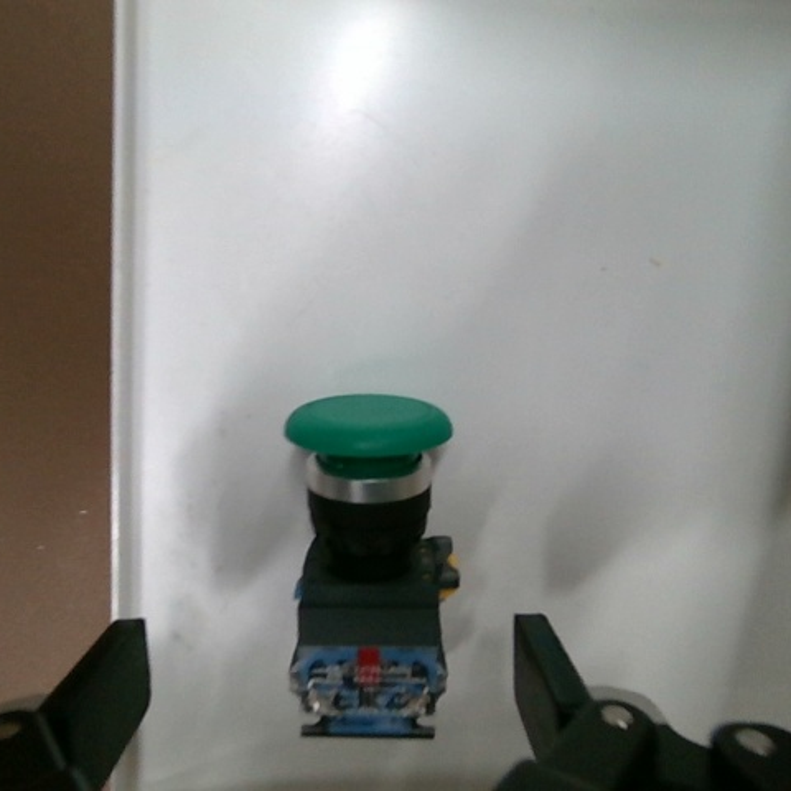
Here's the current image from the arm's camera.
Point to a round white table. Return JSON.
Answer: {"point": null}
Give a pixel on a button, and its distance along the optical axis in centimeters. Return JSON.
Answer: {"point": [368, 559], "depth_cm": 14.3}
